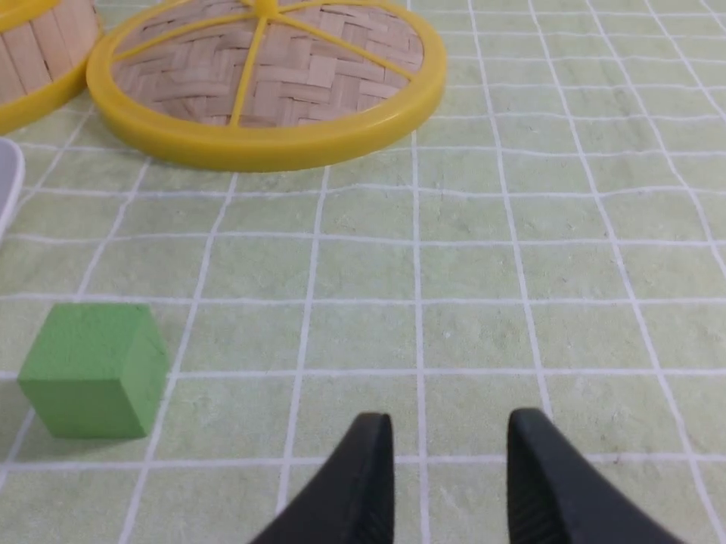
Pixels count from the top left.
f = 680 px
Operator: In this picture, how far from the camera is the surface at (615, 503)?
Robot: 81mm.
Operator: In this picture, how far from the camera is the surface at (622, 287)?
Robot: 309mm.
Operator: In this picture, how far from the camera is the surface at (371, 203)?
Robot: 371mm.
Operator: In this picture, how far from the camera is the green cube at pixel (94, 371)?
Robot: 235mm.
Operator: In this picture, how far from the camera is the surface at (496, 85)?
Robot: 469mm.
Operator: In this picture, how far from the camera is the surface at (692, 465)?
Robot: 236mm.
